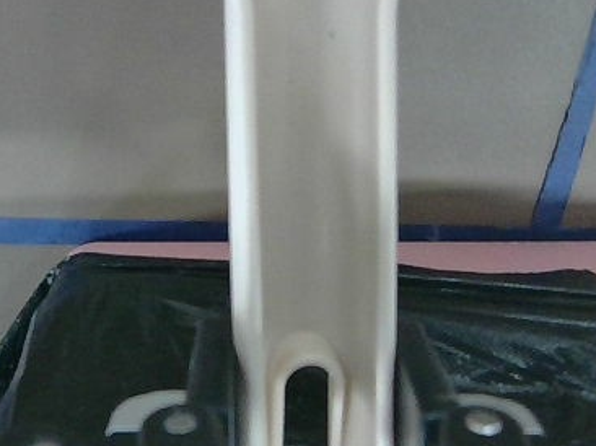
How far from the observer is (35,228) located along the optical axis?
0.770 ft

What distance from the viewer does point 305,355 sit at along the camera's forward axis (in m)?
0.146

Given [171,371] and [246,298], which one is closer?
[246,298]

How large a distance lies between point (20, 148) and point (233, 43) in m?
0.112

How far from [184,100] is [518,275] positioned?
0.113 metres

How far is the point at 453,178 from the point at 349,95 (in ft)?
0.384

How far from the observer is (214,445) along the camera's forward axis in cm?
10.2

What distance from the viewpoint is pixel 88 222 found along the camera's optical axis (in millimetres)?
237

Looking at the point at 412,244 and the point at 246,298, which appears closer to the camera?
the point at 246,298

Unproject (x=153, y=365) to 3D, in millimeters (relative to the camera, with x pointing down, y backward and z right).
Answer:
(36, -187, -36)

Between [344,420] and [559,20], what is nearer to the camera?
[344,420]

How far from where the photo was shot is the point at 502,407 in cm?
11.6

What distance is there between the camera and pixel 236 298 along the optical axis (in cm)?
14.4

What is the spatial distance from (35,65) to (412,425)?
0.150 metres

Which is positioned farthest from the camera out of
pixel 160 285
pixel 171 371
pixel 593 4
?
pixel 593 4

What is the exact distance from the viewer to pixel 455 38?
230 mm

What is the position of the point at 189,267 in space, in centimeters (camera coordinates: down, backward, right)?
(1.3, -21.7, -3.1)

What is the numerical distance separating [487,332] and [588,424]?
0.101ft

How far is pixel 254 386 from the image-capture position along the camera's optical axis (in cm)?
14.3

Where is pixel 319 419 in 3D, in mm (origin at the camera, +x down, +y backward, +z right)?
(41, -159, 4)

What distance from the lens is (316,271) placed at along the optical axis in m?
0.146

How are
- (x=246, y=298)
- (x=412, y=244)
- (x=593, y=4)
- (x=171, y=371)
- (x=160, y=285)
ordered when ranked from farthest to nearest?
(x=412, y=244), (x=593, y=4), (x=160, y=285), (x=171, y=371), (x=246, y=298)

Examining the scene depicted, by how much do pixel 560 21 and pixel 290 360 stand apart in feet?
0.487
